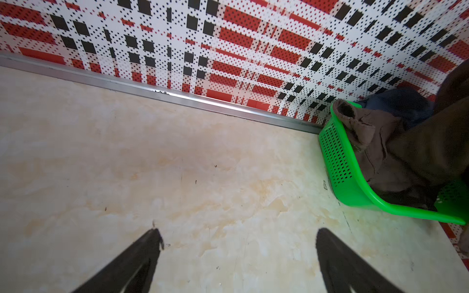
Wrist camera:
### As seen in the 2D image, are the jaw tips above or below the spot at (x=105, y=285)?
above

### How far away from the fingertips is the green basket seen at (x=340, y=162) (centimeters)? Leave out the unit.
35.2

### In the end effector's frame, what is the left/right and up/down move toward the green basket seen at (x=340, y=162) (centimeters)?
right 22.7, down 11.0

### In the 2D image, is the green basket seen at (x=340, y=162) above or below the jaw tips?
above

